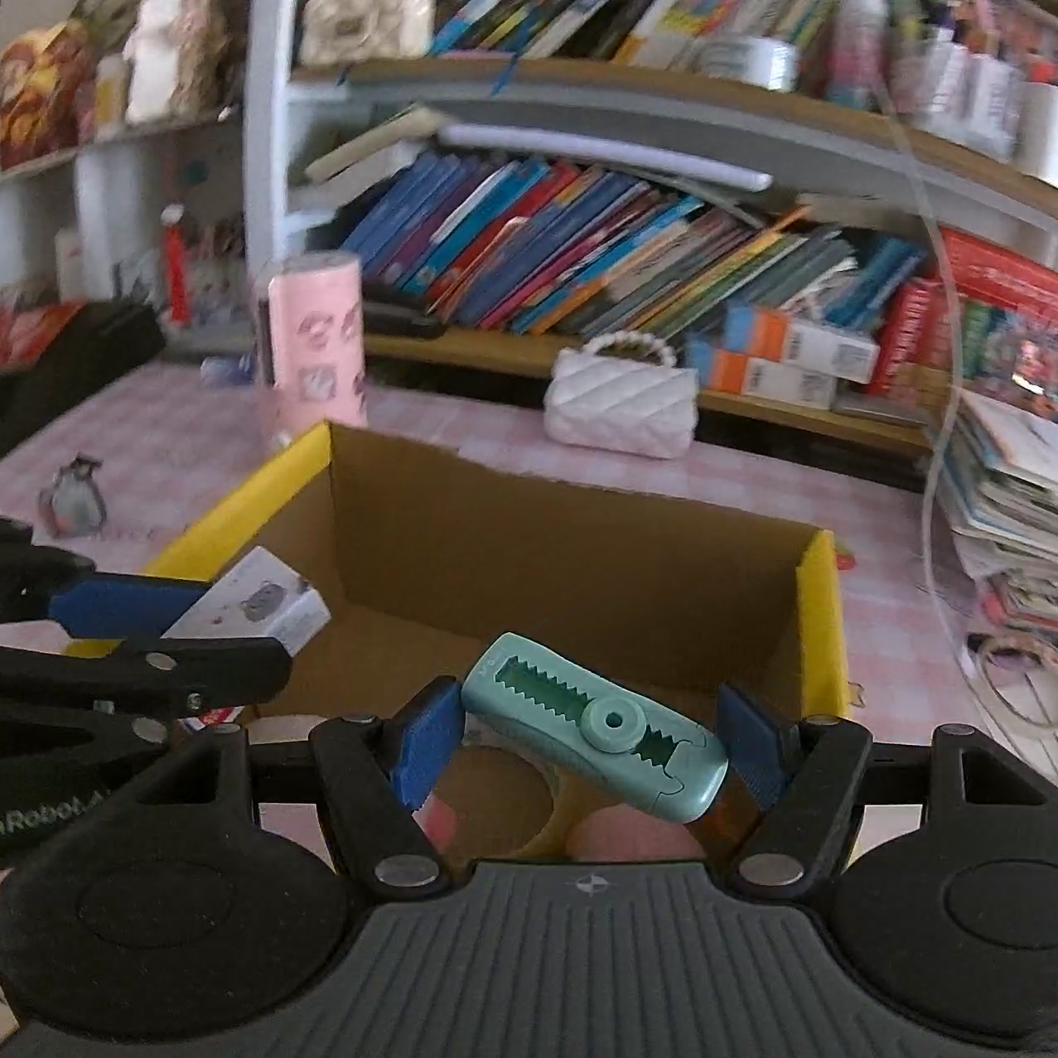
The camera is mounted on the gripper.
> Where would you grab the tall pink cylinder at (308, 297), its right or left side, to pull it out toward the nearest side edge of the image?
left
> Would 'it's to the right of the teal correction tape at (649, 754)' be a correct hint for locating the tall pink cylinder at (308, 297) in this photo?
no
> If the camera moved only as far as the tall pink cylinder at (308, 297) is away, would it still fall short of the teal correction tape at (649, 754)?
no
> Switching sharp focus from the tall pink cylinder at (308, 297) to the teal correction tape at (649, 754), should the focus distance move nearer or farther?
nearer
